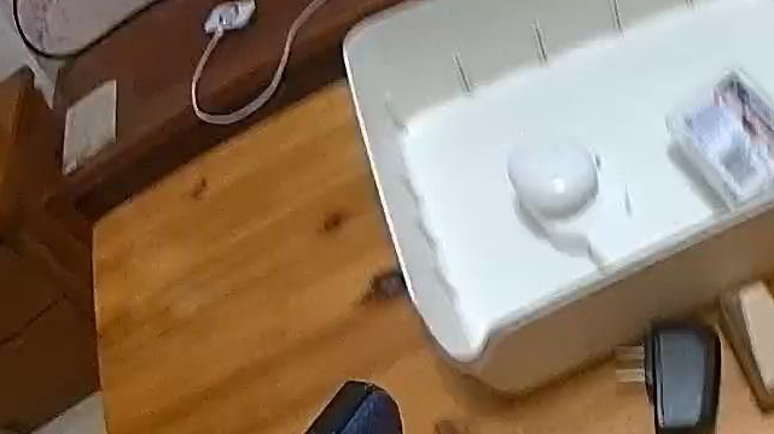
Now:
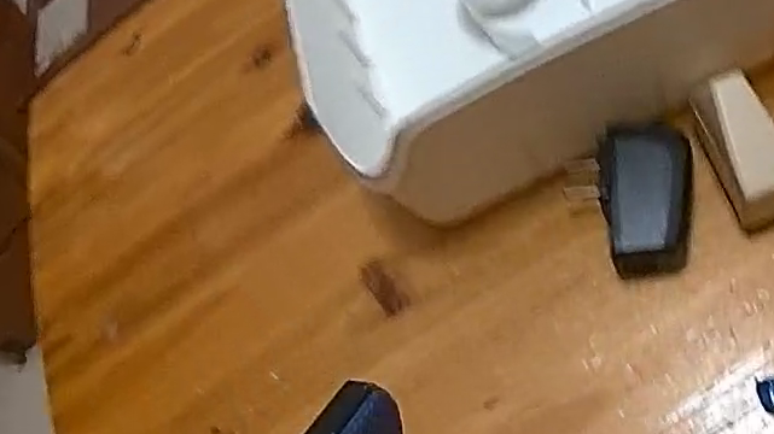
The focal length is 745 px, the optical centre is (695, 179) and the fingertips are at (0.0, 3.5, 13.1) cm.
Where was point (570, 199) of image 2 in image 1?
[618, 379]
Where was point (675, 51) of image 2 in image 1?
[711, 265]
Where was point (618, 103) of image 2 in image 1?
[662, 304]
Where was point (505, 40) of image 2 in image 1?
[561, 239]
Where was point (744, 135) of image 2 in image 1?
[764, 335]
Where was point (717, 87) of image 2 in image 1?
[744, 297]
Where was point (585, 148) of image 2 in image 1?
[632, 338]
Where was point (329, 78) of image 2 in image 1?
[414, 266]
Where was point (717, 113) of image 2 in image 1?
[743, 317]
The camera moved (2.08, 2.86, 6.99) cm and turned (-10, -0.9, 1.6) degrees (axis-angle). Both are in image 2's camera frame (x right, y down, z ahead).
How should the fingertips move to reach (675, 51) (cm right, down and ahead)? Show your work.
In image 1: (711, 265)
Lens distortion: small
With the camera's turn undone = (711, 265) rotated by (10, 0.9, -1.6) degrees = (723, 134)
Parallax in y = 134 - 51 = 83 px
Pixels from centre = 134 - 179 = -45 px
Depth = (focal length * move down - pixels from centre * move ahead) / parallax = (745 * 2.86 - (-45) * 6.99) / 83 = (2130.7 - (-314.55)) / 83 = 2445.25 / 83 = 29.5 cm
Right of the camera = (x - centre x) * depth / focal length = (675 - 695) * 29.5 / 745 = -0.8 cm
Down from the camera = (y - centre y) * depth / focal length = (51 - 179) * 29.5 / 745 = -5.1 cm
From the fingertips = (right, down, depth) - fingertips = (-0.8, -5.1, 29.5) - (0.0, 3.5, 13.1) = (-0.8, -8.6, 16.4) cm
Is that point where the fingertips would close? no
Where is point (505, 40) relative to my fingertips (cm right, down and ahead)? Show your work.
In image 1: (561, 239)
Lens distortion: too large to triangulate
Estimated depth: about 34.0 cm
Right of the camera: about -9.0 cm
Down from the camera: about -6.6 cm
From the fingertips = (right, down, depth) - fingertips = (-9.0, -6.6, 34.0) - (0.0, 3.5, 13.1) = (-9.0, -10.1, 20.9) cm
Is that point where the fingertips would close? no
